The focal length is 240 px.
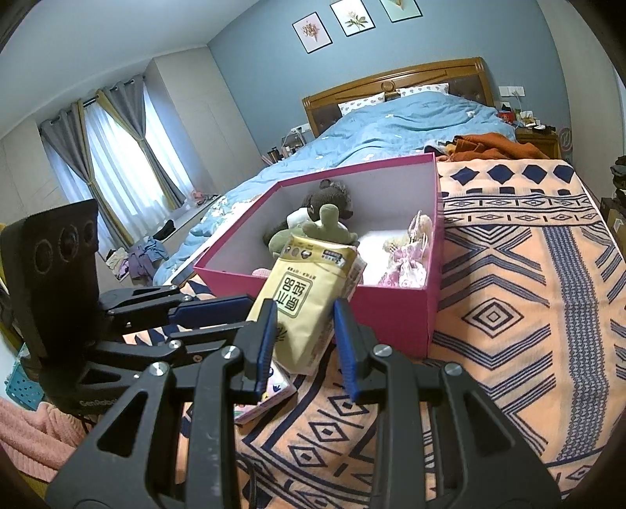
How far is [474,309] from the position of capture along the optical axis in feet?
0.654

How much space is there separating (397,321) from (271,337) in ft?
0.373

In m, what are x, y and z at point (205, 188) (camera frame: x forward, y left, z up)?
(2.602, 1.136, 0.669)

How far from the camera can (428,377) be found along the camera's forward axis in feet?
0.209

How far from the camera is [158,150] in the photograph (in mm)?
2254

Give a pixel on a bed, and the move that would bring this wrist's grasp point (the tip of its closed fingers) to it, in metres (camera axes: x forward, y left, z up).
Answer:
(411,121), offset (1.162, -0.696, 0.834)

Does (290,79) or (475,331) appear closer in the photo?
(475,331)

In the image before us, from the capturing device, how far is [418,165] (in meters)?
0.300

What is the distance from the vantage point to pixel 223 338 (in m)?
0.113

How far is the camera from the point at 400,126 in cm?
126.6

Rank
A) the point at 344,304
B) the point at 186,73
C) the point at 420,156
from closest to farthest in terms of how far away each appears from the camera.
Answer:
the point at 344,304
the point at 420,156
the point at 186,73

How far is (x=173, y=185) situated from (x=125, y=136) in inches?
33.73

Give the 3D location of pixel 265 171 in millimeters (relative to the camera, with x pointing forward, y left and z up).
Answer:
(1539, 251, 496)

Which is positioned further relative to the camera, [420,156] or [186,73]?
[186,73]

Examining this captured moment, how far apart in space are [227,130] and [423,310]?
9.797 feet

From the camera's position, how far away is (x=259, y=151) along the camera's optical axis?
2946mm

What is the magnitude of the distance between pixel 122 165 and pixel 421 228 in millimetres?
2796

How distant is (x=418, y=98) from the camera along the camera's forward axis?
1343 mm
